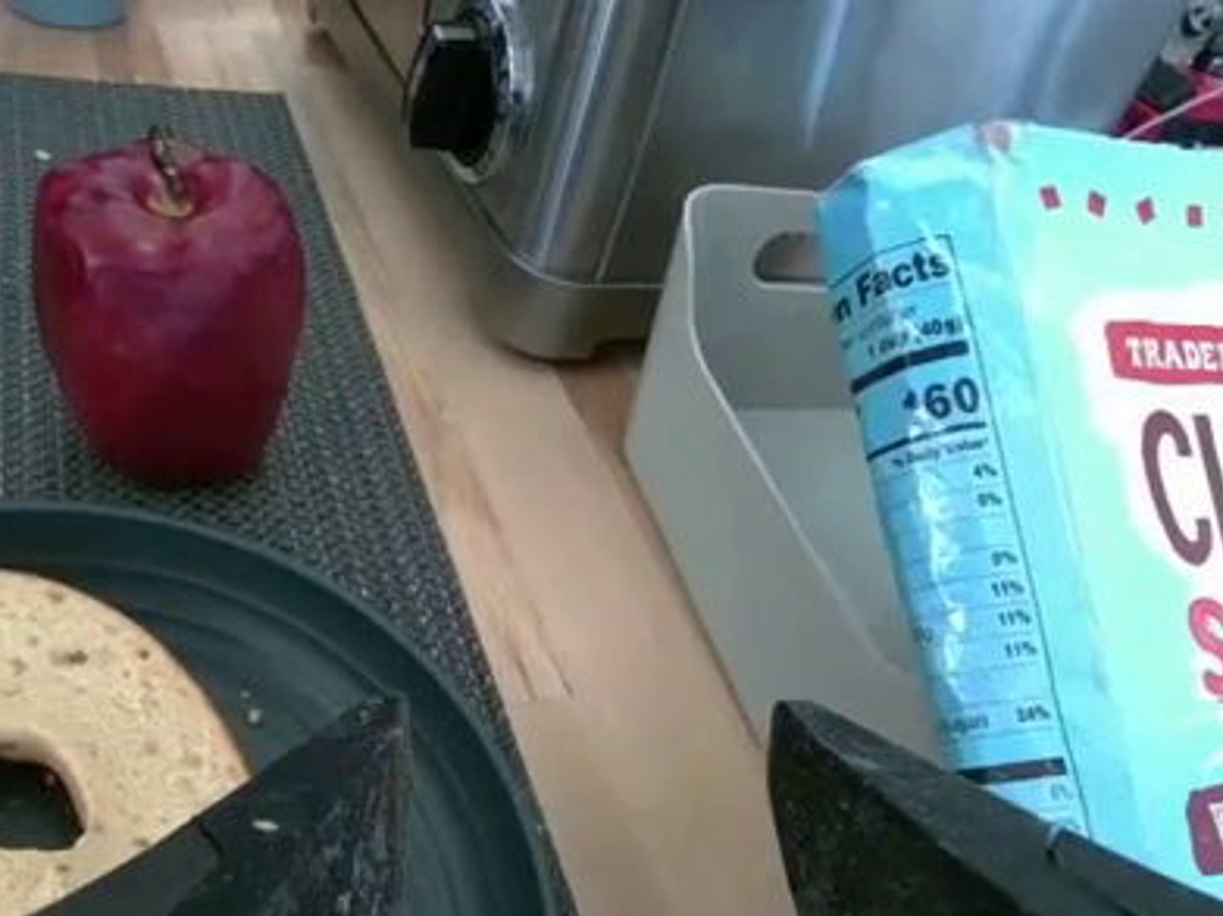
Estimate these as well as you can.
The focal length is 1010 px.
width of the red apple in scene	2.4 in.
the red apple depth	8.6 in.
